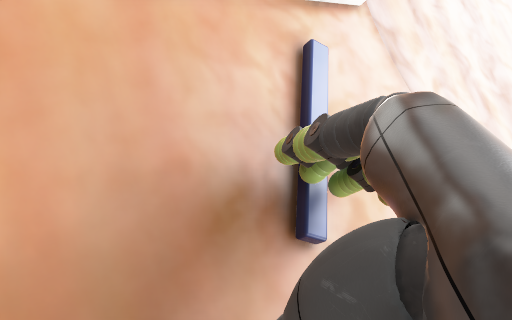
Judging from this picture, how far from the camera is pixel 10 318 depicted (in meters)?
0.155

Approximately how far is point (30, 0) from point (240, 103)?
110 millimetres

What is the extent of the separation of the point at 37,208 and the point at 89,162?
0.092ft

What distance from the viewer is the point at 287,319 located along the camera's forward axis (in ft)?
0.379

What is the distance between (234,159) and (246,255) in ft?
0.160

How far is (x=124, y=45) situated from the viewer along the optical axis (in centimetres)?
21.9

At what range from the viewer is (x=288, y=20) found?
0.293 metres

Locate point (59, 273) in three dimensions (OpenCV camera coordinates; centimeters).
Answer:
(-7.3, 4.2, 16.8)

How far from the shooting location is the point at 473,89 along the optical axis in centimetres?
39.6

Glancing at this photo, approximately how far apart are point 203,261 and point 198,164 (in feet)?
0.152

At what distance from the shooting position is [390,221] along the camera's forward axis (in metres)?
0.102

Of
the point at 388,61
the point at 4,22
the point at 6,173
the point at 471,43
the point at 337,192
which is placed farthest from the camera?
the point at 471,43

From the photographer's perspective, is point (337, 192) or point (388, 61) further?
point (388, 61)

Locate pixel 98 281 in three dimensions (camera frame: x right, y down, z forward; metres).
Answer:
(-0.061, 0.047, 0.175)

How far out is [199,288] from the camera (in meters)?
0.196

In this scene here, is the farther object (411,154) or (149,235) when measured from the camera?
(149,235)

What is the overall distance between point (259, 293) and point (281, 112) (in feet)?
0.340

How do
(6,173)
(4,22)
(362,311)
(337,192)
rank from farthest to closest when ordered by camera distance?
(337,192) > (4,22) > (6,173) > (362,311)

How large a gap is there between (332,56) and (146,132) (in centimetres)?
15.2

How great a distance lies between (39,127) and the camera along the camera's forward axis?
183mm

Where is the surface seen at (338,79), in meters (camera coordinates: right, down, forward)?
(0.055, -0.054, 0.300)

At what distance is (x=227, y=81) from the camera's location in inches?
9.70

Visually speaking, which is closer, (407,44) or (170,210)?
(170,210)
